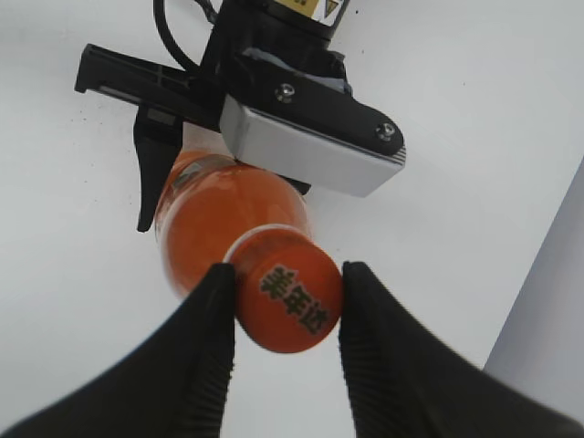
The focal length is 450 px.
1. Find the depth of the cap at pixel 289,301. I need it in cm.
10.8 centimetres
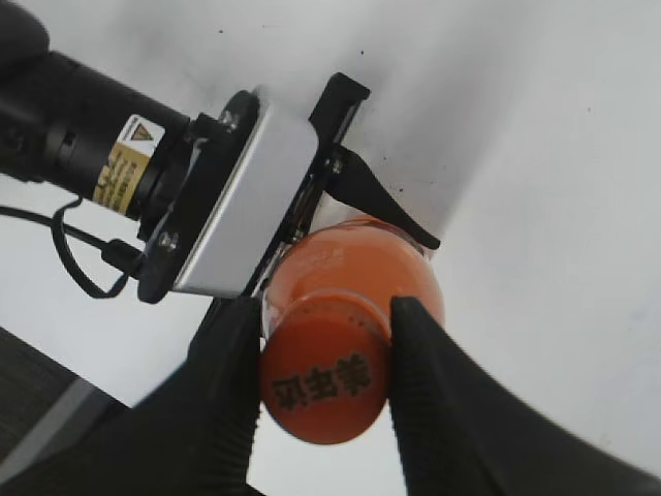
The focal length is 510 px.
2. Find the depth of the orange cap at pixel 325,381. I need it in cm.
10.7 centimetres
